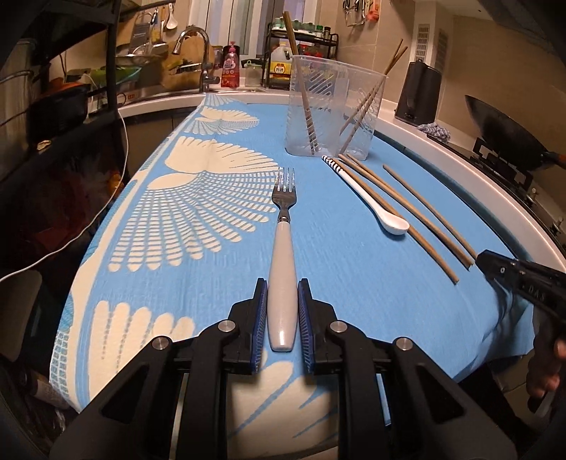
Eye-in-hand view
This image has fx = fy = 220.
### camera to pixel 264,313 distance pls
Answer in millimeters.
105

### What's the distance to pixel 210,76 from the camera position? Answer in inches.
34.7

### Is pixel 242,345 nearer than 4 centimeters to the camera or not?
no

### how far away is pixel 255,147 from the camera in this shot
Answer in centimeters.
32.1

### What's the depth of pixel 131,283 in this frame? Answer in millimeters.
111

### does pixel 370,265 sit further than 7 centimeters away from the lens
yes

